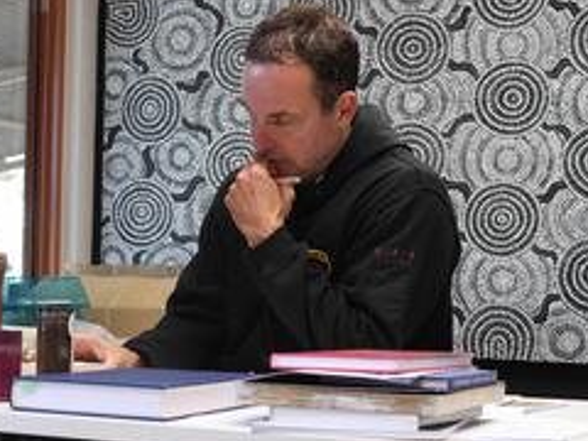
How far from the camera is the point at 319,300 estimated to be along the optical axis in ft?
6.00

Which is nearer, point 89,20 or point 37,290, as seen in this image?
point 37,290

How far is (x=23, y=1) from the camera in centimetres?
404

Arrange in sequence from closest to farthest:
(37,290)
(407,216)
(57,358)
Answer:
(57,358) < (407,216) < (37,290)

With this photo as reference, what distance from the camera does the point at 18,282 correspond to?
9.95 feet

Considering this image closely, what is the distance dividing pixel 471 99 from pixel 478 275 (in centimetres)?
53

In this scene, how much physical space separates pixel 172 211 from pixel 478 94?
3.45 feet

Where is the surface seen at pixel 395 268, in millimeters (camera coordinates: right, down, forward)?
(149, 71, 1912)

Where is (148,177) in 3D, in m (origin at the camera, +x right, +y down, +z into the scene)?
(-0.49, -0.14, 4.17)

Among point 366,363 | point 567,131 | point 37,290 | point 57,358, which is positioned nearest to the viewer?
point 366,363

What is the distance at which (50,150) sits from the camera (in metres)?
4.14

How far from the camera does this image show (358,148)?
6.99ft

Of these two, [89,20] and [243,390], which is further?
[89,20]

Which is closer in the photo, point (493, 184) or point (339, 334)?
point (339, 334)

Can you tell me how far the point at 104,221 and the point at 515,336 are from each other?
1410 millimetres

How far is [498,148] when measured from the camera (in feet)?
12.5

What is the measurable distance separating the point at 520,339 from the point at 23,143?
65.7 inches

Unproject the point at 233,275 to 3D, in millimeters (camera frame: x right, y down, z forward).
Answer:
(-109, 100, 2281)

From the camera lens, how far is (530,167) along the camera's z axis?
12.4 feet

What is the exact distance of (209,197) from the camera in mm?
4078

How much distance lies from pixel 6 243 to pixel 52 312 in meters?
2.40

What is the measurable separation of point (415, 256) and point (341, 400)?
0.68 metres

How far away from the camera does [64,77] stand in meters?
4.16
